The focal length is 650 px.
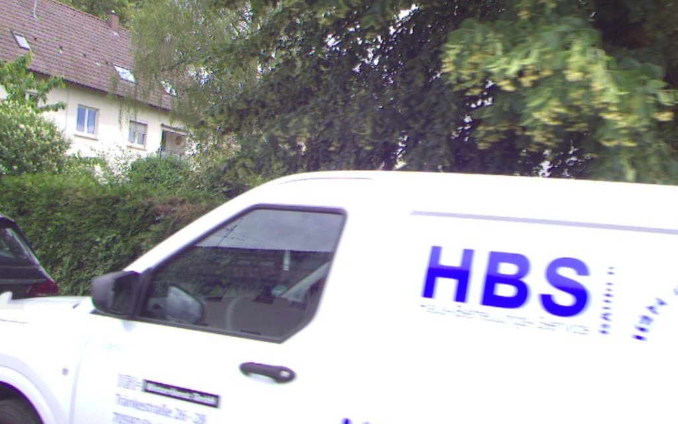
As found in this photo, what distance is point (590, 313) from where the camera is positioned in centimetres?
183

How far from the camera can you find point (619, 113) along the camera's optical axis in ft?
8.48

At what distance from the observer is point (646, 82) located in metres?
2.70

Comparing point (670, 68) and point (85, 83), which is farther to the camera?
point (85, 83)

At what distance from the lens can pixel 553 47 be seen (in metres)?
2.58

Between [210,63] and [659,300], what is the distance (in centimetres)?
722

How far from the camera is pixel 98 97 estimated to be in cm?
3289

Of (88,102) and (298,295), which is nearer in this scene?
(298,295)

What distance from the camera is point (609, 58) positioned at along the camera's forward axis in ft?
8.32

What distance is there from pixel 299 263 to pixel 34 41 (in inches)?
1244

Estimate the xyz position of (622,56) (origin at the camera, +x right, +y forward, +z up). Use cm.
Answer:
(109, 245, 57)

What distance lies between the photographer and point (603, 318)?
182 cm

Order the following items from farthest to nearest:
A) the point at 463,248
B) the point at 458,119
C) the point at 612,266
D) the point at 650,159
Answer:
the point at 458,119 > the point at 650,159 > the point at 463,248 > the point at 612,266

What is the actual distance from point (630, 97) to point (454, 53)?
0.82 meters

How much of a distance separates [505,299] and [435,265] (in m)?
0.26

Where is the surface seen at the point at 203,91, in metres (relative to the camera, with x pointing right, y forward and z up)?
(-5.43, 26.85, 4.69)

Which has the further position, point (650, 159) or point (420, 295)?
point (650, 159)

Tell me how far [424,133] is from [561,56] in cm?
252

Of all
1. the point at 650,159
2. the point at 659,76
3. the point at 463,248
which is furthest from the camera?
the point at 650,159

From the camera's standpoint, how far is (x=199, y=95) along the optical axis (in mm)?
27406

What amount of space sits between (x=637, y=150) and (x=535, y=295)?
4.55ft

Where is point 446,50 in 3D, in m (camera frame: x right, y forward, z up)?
(0.50, 3.01, 0.72)

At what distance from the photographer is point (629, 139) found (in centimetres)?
292
